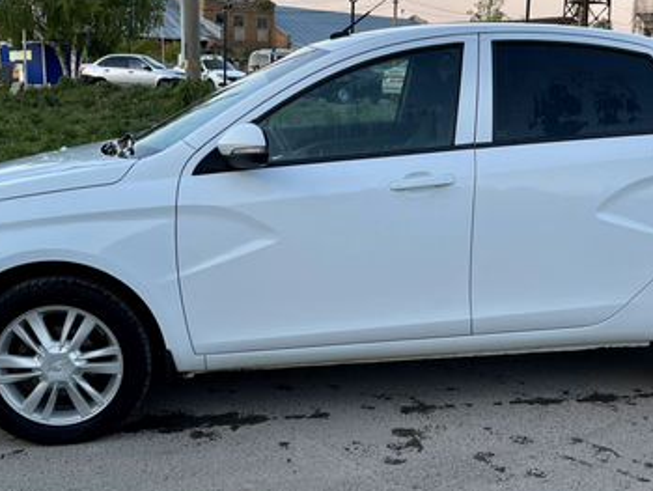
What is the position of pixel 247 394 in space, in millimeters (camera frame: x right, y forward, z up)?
(-388, 5064, -739)

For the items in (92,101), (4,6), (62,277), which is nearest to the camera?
(62,277)

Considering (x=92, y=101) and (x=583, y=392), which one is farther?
(x=92, y=101)

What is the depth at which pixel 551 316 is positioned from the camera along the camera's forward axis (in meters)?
4.61

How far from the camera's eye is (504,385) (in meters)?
5.13

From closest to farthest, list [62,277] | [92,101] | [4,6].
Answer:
[62,277] < [92,101] < [4,6]

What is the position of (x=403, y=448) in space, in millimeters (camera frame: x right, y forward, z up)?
(332, 4330, -871)

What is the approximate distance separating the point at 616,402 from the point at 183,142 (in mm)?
2381

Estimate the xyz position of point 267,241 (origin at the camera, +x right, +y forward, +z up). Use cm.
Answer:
(-25, 437, 1)

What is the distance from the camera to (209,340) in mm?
4444

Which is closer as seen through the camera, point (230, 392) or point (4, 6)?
point (230, 392)

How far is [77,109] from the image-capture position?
22.7 metres

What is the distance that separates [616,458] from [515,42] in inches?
76.0

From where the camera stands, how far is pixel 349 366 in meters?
5.49

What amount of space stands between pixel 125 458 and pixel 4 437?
25.5 inches

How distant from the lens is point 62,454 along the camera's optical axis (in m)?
4.37

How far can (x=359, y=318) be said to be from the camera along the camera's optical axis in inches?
176

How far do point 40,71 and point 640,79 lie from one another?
33.9 metres

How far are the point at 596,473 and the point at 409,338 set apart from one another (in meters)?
1.01

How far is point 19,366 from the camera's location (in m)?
4.39

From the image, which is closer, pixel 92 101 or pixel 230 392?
pixel 230 392

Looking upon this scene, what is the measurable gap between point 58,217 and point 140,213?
0.33 metres

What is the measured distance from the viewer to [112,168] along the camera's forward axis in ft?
14.5
